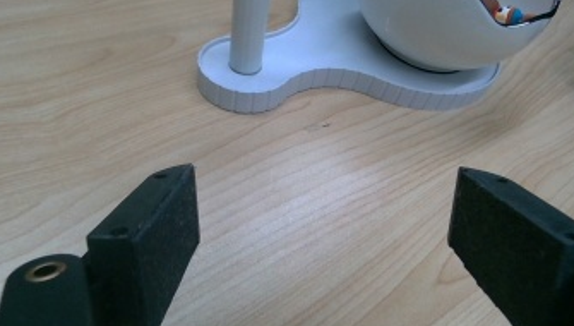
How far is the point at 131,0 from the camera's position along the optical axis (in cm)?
27.5

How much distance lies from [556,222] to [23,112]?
231mm

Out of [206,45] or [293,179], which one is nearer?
[293,179]

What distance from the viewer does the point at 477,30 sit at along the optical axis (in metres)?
0.209

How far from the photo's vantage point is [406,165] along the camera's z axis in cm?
22.4

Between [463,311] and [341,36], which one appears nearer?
[463,311]

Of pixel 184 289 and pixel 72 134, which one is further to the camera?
pixel 72 134

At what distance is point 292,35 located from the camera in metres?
0.264

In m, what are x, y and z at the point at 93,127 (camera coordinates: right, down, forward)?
(-0.103, -0.019, 0.198)

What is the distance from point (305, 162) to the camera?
21.0 cm

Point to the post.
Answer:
(247, 14)

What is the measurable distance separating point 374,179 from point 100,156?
0.481 ft

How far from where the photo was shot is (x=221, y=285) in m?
0.159

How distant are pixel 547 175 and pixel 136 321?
0.866 feet

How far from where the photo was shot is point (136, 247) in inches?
2.56

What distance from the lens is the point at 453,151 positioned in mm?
238

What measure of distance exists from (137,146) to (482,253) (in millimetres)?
168

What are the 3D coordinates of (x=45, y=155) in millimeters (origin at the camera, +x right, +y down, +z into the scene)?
(-119, -4, 182)
